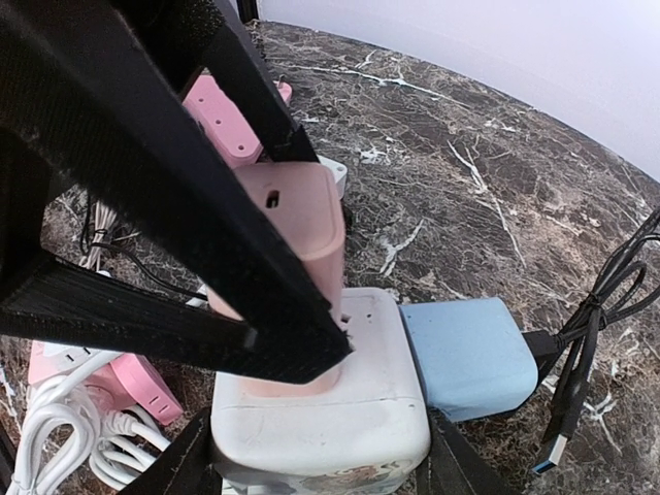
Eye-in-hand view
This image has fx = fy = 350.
**please estimate depth for pixel 474,284
Answer in m. Round it.**
0.28

**So how far away from us is pixel 225,81 in this picture in m? Round it.**
0.09

**For pixel 415,192 and pixel 233,237, how much farther from the camera is the first in m? Round it.**
0.29

**What's the distance between pixel 233,237 and pixel 434,140 in m? Round it.**
0.38

**How far away from the viewer does pixel 553,198 sit in m? Round it.**
0.33

